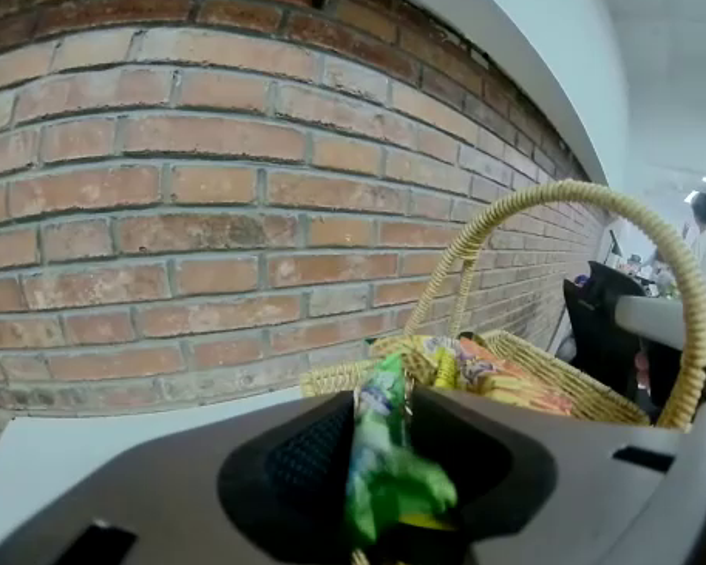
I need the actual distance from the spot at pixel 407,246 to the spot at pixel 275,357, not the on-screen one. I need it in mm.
Approximately 304 millimetres.

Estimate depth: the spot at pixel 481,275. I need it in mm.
Approximately 581 millimetres.

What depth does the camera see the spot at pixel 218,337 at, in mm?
Approximately 320 millimetres.

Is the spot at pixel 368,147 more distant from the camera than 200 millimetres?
Yes.

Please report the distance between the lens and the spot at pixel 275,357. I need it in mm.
Approximately 374 millimetres.

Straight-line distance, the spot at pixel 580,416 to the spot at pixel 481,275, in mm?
Approximately 516 millimetres.

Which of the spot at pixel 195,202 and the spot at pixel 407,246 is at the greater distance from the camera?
The spot at pixel 407,246.

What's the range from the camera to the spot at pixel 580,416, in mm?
Approximately 115 millimetres.

